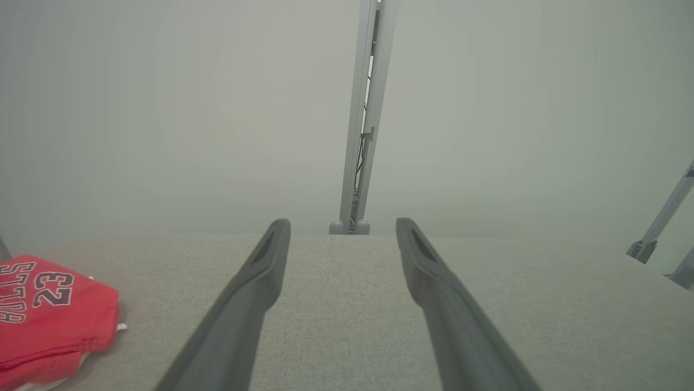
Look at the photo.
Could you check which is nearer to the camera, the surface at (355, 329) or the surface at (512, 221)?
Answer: the surface at (355, 329)
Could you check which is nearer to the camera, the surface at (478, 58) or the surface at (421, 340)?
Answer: the surface at (421, 340)
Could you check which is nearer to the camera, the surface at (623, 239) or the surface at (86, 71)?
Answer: the surface at (86, 71)
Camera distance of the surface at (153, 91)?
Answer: ~55.1cm
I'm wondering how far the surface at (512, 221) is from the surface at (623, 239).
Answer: ~47.2cm
